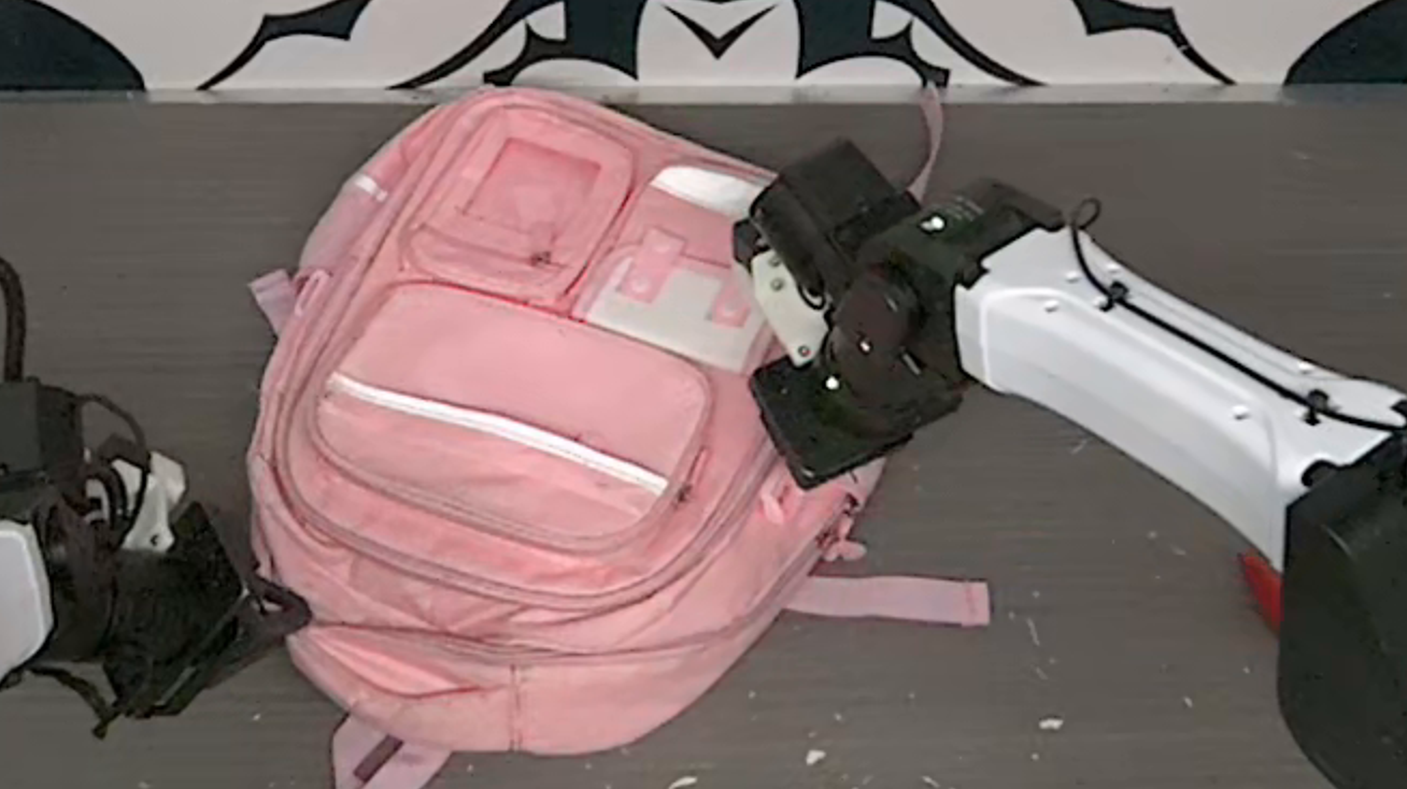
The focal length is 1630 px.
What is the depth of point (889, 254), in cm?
71.1
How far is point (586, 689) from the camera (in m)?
0.891
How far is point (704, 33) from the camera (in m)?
1.252
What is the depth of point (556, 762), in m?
0.905
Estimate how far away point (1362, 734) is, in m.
0.553
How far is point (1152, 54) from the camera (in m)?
1.268
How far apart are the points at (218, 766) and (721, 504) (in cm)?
31.0
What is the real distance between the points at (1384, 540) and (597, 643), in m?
0.451
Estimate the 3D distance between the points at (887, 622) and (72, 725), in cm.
46.3
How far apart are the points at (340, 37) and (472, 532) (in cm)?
50.3
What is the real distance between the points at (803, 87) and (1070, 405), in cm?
65.9
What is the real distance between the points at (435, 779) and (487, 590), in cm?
11.0
